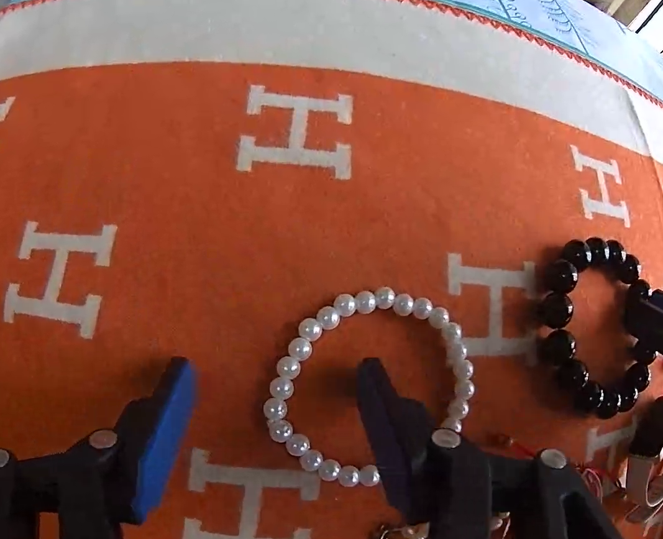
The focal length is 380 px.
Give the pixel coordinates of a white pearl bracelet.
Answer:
(447, 334)

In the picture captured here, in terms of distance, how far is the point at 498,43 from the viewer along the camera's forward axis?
7.50 inches

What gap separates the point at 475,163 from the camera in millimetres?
161

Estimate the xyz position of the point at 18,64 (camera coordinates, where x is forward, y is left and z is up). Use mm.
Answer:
(137, 172, 117)

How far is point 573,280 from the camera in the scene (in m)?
0.140

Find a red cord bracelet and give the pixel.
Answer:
(591,477)

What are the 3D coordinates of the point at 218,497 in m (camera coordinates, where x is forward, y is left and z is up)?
(0.111, 0.036, -0.079)

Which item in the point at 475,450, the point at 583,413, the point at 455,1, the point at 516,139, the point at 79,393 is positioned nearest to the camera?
the point at 475,450

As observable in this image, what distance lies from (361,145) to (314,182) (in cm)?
2.8

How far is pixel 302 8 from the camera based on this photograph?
17.1cm

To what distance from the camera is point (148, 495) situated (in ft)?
0.208

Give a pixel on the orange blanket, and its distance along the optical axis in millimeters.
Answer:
(161, 194), 133 millimeters

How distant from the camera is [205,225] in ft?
0.438

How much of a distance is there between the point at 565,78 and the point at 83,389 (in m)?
0.311

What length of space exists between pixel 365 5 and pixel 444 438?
0.692 ft

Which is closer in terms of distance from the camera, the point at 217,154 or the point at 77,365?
the point at 77,365

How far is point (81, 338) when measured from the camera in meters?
0.115

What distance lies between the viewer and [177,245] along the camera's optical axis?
5.11 inches

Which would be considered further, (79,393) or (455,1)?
(455,1)

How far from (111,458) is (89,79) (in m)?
0.170
